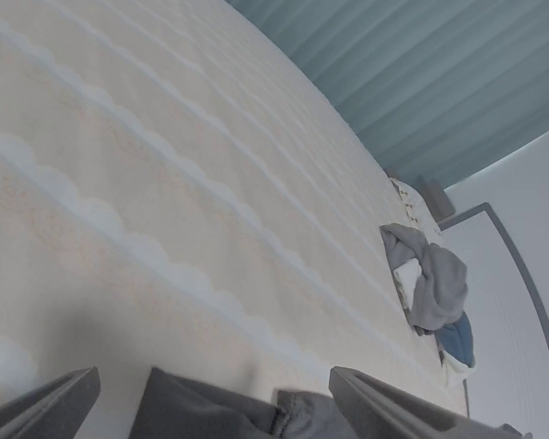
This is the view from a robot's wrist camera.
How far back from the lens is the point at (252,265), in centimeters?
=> around 17.1 cm
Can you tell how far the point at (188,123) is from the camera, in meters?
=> around 0.194 m
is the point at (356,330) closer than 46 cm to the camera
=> yes
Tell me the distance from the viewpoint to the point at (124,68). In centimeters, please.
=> around 16.9 cm
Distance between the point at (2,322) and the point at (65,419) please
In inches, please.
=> around 1.7 in
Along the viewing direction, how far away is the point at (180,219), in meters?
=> around 0.140 m
